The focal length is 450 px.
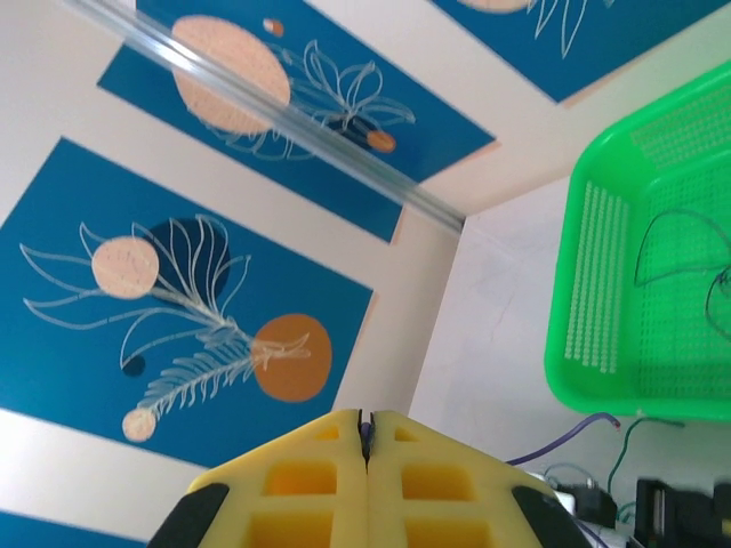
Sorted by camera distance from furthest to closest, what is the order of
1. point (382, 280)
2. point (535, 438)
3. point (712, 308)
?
1. point (382, 280)
2. point (535, 438)
3. point (712, 308)

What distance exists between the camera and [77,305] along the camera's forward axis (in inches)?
27.63

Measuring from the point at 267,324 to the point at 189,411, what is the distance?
0.641 ft

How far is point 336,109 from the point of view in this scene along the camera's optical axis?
0.836m

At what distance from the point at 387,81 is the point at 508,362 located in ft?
1.592

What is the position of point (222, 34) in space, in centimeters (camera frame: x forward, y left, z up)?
(75.4, 23.9, 40.5)

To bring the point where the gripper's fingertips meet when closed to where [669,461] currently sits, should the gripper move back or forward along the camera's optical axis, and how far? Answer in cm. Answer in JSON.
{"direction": "forward", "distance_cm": 34.1}

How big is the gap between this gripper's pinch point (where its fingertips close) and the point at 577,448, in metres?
0.530

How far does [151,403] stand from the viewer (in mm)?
723

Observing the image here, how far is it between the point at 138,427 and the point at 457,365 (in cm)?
53.7

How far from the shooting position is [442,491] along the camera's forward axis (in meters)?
0.074

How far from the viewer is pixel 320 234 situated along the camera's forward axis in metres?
0.899

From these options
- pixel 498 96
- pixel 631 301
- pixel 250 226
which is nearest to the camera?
pixel 631 301

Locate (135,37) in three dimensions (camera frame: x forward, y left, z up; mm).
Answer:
(783, 402, 418)

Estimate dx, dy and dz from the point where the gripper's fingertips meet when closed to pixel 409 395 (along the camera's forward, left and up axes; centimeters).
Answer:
(83.7, -9.4, -21.9)

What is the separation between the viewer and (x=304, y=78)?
0.786 meters

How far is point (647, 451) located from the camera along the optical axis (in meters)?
0.457

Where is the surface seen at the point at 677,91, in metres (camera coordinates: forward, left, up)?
(0.504, -0.357, 0.207)

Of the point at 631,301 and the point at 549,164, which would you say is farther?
the point at 549,164

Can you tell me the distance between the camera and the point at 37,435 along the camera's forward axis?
65.5 centimetres

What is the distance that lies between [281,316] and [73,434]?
0.369 metres

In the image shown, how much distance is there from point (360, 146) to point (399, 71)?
0.238 m

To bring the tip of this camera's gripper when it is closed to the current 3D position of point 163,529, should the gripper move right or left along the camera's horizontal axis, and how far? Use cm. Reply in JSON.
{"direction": "left", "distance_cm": 2.6}

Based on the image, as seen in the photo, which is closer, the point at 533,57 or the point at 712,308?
the point at 712,308

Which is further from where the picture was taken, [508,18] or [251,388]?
[251,388]

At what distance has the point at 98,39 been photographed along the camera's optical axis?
0.771 meters

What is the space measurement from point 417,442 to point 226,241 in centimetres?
78.8
